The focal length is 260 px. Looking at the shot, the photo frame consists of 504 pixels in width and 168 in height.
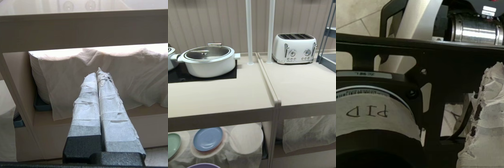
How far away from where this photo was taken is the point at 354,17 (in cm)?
93.8

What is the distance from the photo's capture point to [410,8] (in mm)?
717

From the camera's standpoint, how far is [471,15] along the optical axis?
77.5 centimetres

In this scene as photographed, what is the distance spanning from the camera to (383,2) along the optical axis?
93.1cm

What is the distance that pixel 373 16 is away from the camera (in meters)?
0.94

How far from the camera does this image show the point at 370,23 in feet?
3.13

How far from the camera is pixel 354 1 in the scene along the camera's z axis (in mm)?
916

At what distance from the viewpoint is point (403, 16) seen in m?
0.72

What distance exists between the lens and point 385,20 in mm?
734
